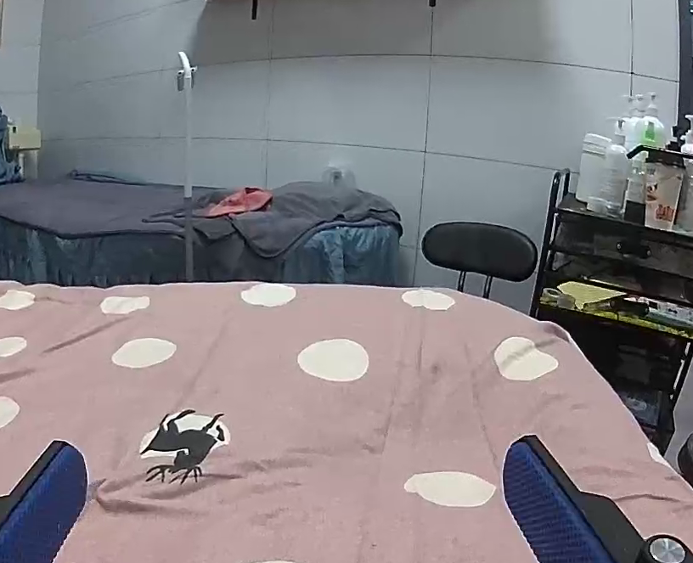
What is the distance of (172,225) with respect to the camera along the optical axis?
3.602ft

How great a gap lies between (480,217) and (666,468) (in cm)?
122.5

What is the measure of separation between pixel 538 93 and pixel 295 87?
81.5 centimetres

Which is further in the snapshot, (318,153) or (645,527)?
(318,153)

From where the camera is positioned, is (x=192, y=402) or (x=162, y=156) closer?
(x=192, y=402)

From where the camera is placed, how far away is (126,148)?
86.91 inches

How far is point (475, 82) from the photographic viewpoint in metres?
1.412

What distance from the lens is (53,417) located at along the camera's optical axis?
1.248 ft

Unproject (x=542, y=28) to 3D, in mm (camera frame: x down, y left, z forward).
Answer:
(-706, -562, 1273)

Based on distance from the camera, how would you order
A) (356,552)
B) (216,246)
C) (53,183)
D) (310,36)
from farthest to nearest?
(53,183)
(310,36)
(216,246)
(356,552)

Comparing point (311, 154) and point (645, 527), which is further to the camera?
point (311, 154)

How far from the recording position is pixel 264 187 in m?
1.853

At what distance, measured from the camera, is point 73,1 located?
2259mm

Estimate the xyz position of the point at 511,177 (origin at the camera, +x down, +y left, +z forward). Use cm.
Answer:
(-29.7, -47.4, 142.1)

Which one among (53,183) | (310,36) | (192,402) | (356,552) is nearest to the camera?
(356,552)

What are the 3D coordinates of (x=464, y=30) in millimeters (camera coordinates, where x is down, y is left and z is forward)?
(-734, -358, 1388)

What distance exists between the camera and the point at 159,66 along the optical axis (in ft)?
6.594

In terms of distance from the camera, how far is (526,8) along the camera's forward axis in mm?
1280

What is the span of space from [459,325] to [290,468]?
294 mm

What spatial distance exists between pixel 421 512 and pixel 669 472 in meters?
0.196

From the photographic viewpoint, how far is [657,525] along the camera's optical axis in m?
0.253

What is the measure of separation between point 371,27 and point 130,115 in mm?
1238

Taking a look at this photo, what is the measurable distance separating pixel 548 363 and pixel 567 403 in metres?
0.071
